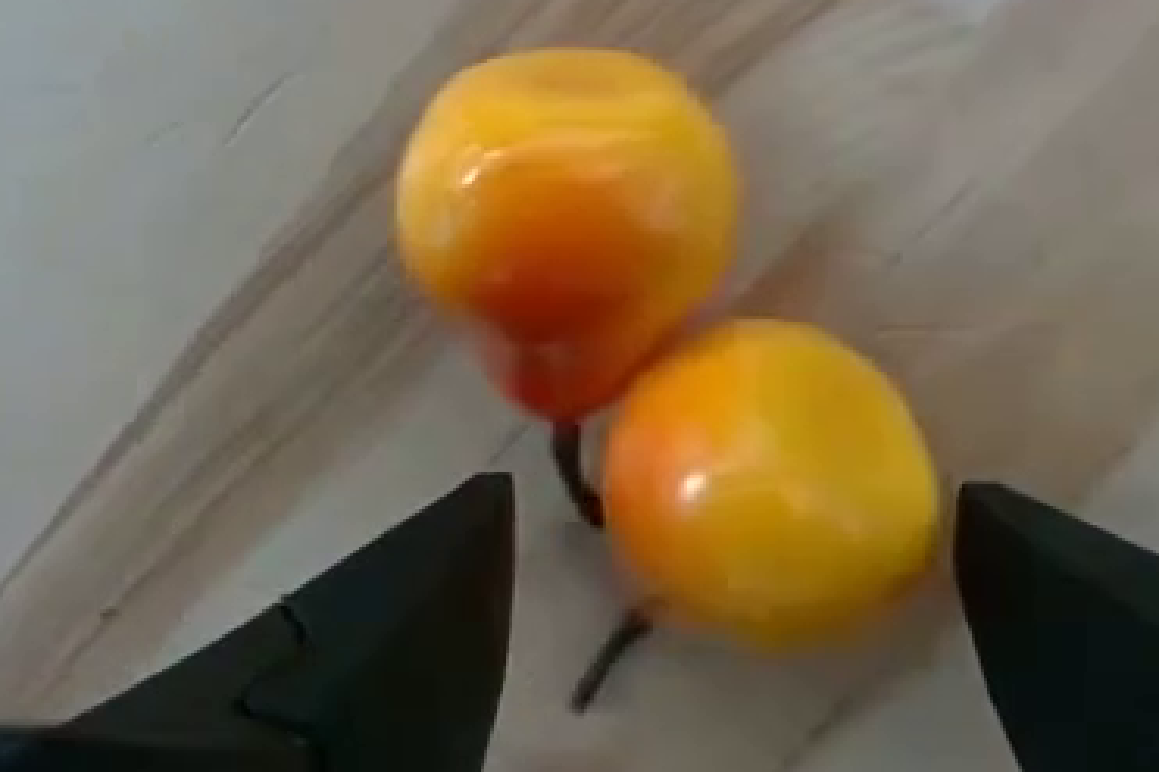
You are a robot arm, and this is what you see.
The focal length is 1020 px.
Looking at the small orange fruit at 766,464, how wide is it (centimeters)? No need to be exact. Approx. 3 centimeters.
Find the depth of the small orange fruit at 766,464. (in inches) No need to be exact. Approx. 3 inches.
